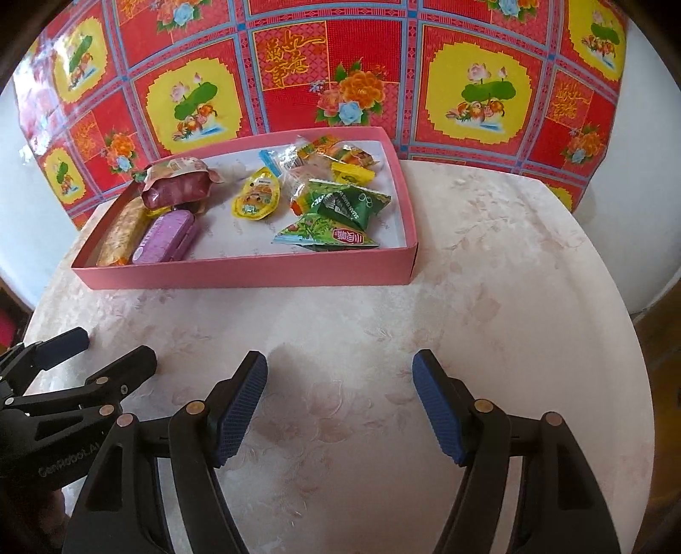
### How far off is the point at x=508, y=105 from whoever took this picture?
176 millimeters.

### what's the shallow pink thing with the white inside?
an open box or lid holding snacks

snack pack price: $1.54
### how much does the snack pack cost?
the snack pack costs $1.54.

### Estimate the distance that separates the yellow jelly cup located at x=256, y=198 and the point at x=317, y=160.
62 millimeters.

### how far is the spot located at x=121, y=232 from the maroon pouch located at x=179, y=183 in real life
74 millimeters.

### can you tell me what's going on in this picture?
black gripper jaws are reaching over a pale floral tabletop where a tray of wrapped snacks sits in front of a bright patterned covering.

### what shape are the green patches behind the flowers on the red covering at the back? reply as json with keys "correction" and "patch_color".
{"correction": "the patches behind the flowers are yellow, not green", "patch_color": "yellow"}

### What distance separates the pale floral cloth located at x=490, y=298 from the shallow pink box located at x=256, y=273?
138 millimeters.

